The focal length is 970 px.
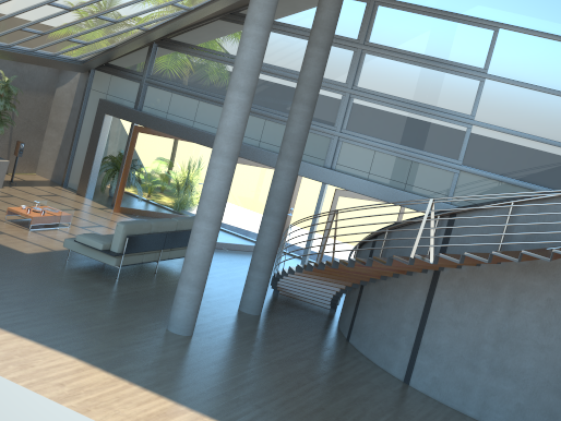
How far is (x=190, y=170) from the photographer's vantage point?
72.4 feet

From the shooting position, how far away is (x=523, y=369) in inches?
512

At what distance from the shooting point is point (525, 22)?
17882mm

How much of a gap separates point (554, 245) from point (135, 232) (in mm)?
6588

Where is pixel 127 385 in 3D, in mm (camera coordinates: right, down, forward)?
(-1742, 1981, 11041)

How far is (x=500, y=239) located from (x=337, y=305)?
17.2 ft

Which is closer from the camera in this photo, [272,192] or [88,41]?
[272,192]

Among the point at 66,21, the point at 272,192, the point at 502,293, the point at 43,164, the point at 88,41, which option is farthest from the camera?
the point at 43,164

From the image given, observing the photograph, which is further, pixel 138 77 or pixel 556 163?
pixel 138 77

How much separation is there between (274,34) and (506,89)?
4851mm

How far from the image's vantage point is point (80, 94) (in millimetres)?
22596

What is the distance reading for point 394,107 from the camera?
1872cm

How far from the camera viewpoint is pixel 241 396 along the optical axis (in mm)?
11727

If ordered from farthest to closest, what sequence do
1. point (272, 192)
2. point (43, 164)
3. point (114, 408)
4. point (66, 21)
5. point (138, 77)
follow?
point (43, 164)
point (138, 77)
point (66, 21)
point (272, 192)
point (114, 408)

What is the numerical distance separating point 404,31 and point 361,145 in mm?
2360

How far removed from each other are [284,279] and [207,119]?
5.54 metres

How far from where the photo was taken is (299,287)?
16571 millimetres

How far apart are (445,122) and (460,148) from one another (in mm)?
564

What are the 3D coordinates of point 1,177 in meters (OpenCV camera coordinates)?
(-5.94, -0.71, 20.36)

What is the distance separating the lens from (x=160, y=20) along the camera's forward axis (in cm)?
1953

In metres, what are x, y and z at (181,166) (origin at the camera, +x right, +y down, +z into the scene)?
(-2.25, -1.01, 21.89)

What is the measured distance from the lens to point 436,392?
1373 centimetres

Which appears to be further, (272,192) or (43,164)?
(43,164)
